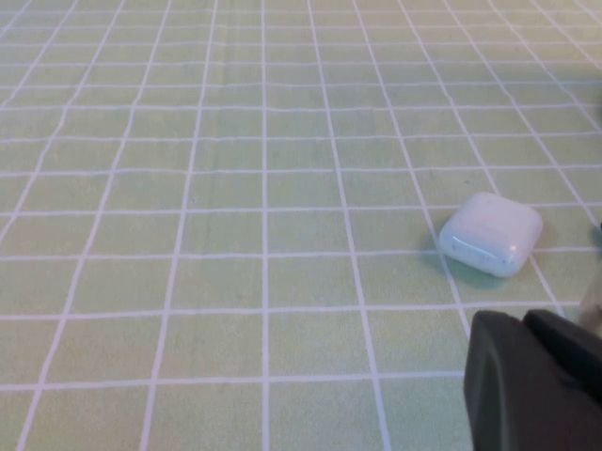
depth from camera for the spot at pixel (127, 288)
In cm, please. A rough figure will do. Format: JSON
Answer:
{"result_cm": 29}
What is the distance between the camera and the spot at pixel (316, 181)? In cm, please. A rough figure will do. Format: JSON
Answer:
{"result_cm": 36}
distance camera the spot at pixel (264, 120)
In cm, please. A rough figure will do. Format: JSON
Answer:
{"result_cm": 41}
